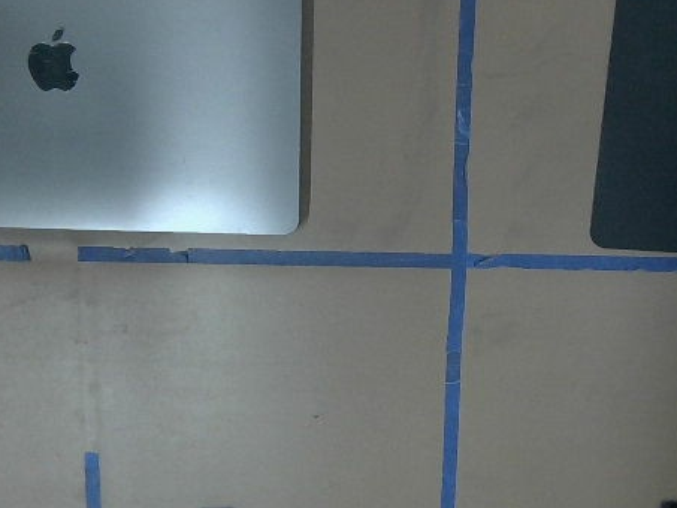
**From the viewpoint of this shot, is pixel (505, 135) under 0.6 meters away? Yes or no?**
Yes

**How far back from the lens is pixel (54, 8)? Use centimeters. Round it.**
Approximately 43 centimeters

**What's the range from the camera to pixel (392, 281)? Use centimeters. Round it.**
Approximately 45 centimeters

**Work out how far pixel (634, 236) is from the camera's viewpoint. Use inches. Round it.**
Approximately 17 inches

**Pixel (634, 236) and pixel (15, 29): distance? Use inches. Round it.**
Approximately 16 inches

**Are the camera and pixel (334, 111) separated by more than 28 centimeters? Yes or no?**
Yes

